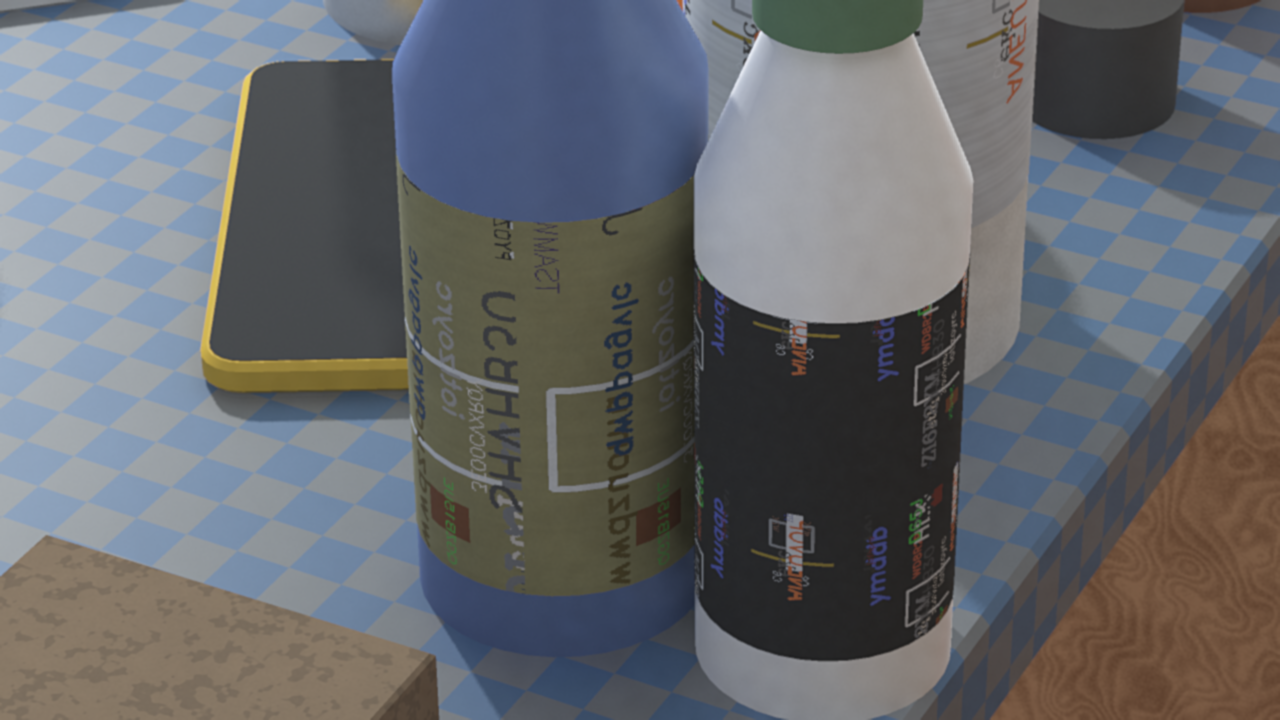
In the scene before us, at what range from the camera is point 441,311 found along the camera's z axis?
0.651m

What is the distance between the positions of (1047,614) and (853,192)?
155 mm

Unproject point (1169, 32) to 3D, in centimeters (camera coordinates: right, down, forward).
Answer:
(12.9, -8.0, 84.8)

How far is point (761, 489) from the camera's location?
2.102 feet

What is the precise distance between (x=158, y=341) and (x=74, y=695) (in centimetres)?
19.5

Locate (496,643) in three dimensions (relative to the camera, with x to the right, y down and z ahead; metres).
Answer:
(-0.028, 0.056, 0.686)

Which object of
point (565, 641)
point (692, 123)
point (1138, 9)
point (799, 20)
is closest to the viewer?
point (799, 20)

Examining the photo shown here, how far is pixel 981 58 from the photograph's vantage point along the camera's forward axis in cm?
72.1

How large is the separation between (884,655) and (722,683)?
0.111ft

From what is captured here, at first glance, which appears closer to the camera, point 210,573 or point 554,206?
point 554,206

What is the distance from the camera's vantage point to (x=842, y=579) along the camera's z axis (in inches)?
25.49

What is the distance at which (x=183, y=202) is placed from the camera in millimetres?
835

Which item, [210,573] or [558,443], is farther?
[210,573]

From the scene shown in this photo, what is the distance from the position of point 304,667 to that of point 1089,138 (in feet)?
1.057

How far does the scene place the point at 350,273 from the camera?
79.1 cm

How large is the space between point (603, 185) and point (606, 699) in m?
0.107

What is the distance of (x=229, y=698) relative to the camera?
0.598 m

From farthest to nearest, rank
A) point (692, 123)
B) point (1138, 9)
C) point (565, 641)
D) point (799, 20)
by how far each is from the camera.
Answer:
1. point (1138, 9)
2. point (565, 641)
3. point (692, 123)
4. point (799, 20)

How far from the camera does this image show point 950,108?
72.3cm

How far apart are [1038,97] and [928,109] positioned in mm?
251

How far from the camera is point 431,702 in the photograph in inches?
24.07

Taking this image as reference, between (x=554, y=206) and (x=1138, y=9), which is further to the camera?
(x=1138, y=9)

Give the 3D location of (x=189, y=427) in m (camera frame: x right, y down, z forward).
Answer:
(-0.098, 0.015, 0.754)
